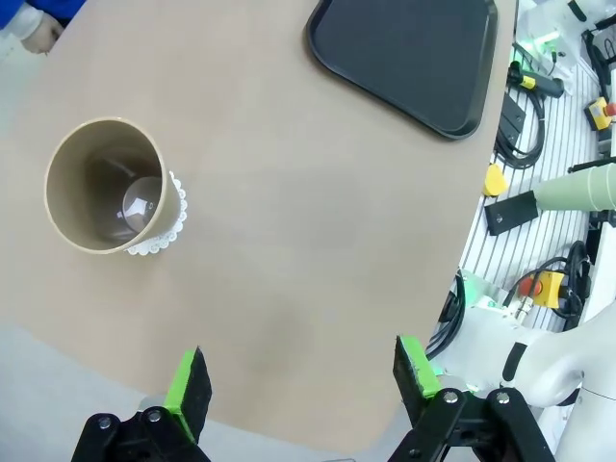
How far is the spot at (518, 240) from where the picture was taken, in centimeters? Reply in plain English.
I'd estimate 64.6 centimetres.
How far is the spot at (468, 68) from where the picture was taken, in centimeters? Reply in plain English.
I'd estimate 44.1 centimetres.
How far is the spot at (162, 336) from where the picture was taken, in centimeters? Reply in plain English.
I'd estimate 33.0 centimetres.
